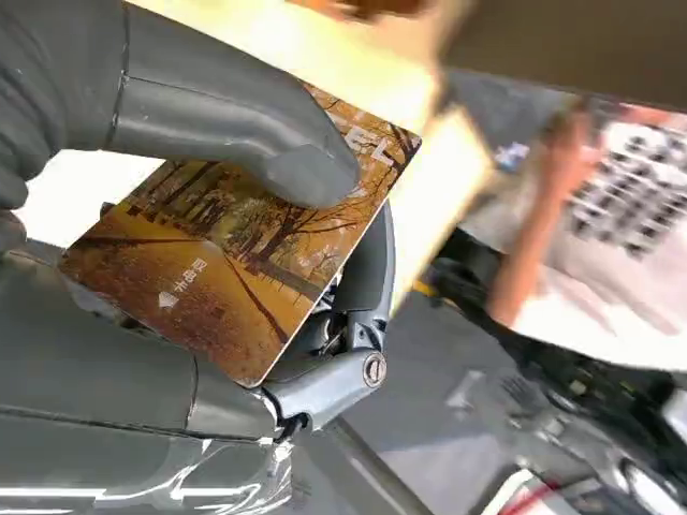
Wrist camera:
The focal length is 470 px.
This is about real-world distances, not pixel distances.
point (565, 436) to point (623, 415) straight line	0.7 ft
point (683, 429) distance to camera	5.3 ft
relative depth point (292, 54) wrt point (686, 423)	-4.2 ft
